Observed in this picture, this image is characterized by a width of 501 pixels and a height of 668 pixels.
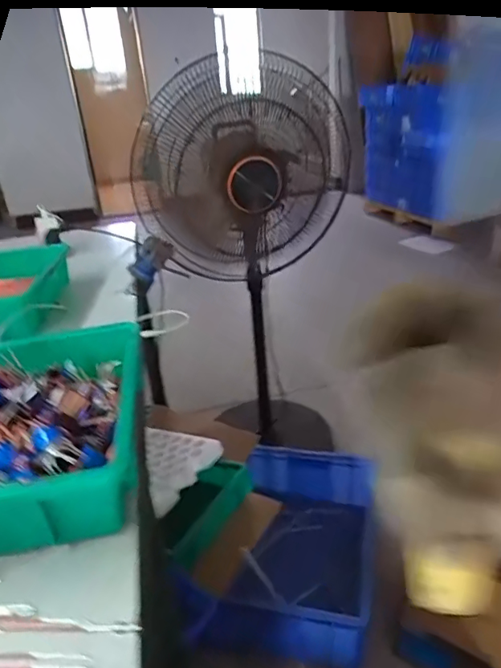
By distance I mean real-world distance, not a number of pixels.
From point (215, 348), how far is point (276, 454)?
1.300 ft

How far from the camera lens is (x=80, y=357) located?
2.132 ft

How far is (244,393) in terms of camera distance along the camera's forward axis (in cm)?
179.1

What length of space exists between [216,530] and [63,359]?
781 mm

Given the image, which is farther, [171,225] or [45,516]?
[171,225]

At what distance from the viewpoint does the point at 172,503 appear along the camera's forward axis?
1.138 metres

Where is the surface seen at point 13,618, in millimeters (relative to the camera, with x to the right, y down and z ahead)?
(-174, 209, 381)

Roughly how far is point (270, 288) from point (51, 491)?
1.268 m

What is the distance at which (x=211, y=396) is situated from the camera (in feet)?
5.932

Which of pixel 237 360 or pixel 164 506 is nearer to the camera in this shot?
pixel 164 506

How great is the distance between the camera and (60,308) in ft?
3.090

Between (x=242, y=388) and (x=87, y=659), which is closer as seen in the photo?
(x=87, y=659)

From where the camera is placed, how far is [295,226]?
1370 millimetres

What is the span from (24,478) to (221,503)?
3.006ft

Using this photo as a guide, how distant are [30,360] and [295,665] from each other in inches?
31.46

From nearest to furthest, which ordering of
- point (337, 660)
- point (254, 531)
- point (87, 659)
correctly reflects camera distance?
point (87, 659), point (337, 660), point (254, 531)

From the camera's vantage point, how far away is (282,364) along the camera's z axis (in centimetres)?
190.0

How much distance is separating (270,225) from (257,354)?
0.464 m

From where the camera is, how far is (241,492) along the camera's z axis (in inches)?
50.37

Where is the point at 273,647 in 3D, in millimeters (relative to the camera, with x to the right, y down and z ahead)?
(45, 614, 1015)

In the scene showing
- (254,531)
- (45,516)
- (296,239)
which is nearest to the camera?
(45,516)

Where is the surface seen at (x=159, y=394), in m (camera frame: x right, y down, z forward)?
(-0.320, 0.213, 1.821)

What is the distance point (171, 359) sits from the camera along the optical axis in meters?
1.699
